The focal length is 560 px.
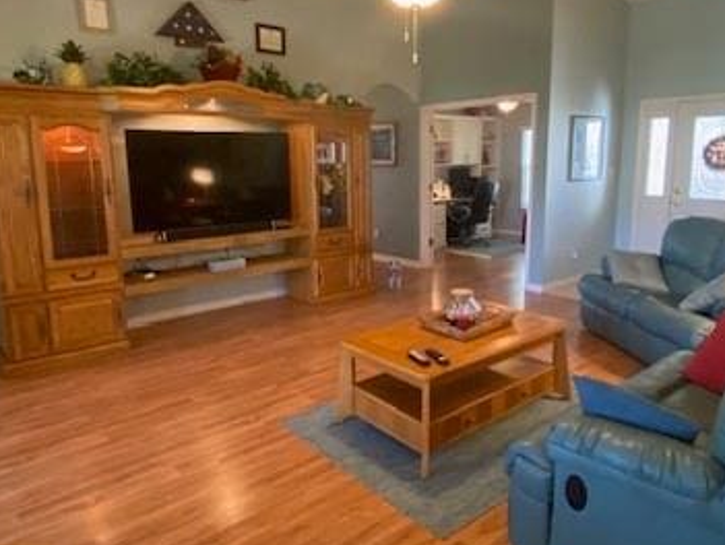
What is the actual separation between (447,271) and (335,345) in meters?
2.89

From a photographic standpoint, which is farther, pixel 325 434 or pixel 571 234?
pixel 571 234

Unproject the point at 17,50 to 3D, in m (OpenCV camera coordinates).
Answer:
(-2.50, -1.62, 4.04)

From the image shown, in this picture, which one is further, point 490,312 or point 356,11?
point 356,11

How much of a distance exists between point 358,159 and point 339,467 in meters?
3.57

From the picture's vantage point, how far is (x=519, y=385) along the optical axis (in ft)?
10.1

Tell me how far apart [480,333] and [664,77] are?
4.72m

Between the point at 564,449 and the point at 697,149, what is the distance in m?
5.44

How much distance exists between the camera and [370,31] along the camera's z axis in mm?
6011

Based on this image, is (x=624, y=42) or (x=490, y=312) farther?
(x=624, y=42)

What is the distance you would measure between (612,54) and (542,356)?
4.00 metres

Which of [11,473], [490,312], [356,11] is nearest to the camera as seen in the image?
[11,473]

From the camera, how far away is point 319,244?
17.9 feet

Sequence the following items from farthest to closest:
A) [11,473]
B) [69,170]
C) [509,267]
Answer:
[509,267] → [69,170] → [11,473]

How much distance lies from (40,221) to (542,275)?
4601 mm

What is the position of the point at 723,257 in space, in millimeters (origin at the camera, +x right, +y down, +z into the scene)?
(2646, -123, 4010)

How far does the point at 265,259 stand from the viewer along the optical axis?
17.6 ft

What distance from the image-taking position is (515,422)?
310cm

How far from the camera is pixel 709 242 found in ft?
13.7

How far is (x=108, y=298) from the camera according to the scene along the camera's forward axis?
4.25 metres

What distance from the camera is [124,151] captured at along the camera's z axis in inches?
176

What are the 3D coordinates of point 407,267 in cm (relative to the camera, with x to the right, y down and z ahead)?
(60, -9, 720)

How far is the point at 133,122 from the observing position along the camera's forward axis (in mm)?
4545
